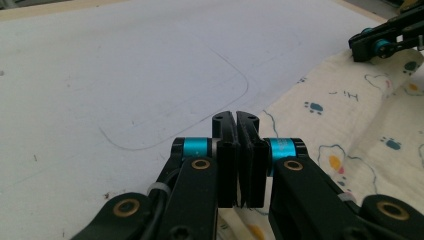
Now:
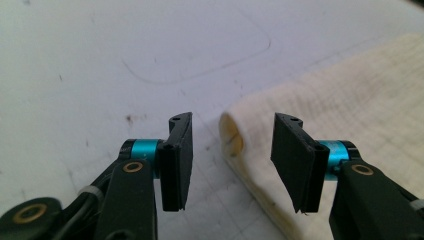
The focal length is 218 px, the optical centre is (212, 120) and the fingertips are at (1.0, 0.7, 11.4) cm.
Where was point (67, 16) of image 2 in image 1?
[42, 84]
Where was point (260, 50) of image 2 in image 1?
[238, 95]
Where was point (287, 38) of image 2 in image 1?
[264, 78]
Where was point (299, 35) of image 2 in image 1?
[276, 73]
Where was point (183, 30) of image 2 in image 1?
[159, 82]
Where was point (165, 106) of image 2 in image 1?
[145, 176]
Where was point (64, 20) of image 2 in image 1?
[39, 89]
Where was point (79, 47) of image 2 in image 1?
[55, 118]
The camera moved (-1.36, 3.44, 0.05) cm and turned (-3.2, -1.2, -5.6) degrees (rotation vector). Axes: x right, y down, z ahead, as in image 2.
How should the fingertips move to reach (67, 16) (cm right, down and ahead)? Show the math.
Same point in image 1: (42, 84)
Lens distortion: small
With the camera's turn undone = (42, 84) rotated by (3.2, 1.2, 5.6) degrees = (52, 56)
Parallax in y = 56 - 16 = 40 px
Pixels from centre = 56 - 120 = -64 px
Depth = (focal length · move down - pixels from centre · move ahead) / parallax = (218 · 3.44 - (-64) · 0.05) / 40 = (749.92 - (-3.2)) / 40 = 753.12 / 40 = 18.8 cm
Right of the camera ≈ -12.6 cm
Down from the camera ≈ -9.1 cm
Offset = (right, down, depth) - fingertips = (-12.6, -9.1, 18.8) - (1.0, 0.7, 11.4) = (-13.6, -9.8, 7.4) cm
If I closed now, would that point be between the fingertips? no
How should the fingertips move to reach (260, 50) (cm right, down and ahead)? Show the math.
Same point in image 1: (238, 95)
Lens distortion: small
With the camera's turn undone = (238, 95) rotated by (3.2, 1.2, 5.6) degrees = (246, 85)
Parallax in y = 85 - 50 = 35 px
Pixels from centre = 85 - 120 = -35 px
Depth = (focal length · move down - pixels from centre · move ahead) / parallax = (218 · 3.44 - (-35) · 0.05) / 35 = (749.92 - (-1.75)) / 35 = 751.67 / 35 = 21.5 cm
Right of the camera = (x - centre x) · depth / focal length = (260 - 212) · 21.5 / 218 = 4.7 cm
Down from the camera = (y - centre y) · depth / focal length = (50 - 120) · 21.5 / 218 = -6.9 cm
Offset = (right, down, depth) - fingertips = (4.7, -6.9, 21.5) - (1.0, 0.7, 11.4) = (3.7, -7.6, 10.1) cm
If I closed now, would that point be between the fingertips? no
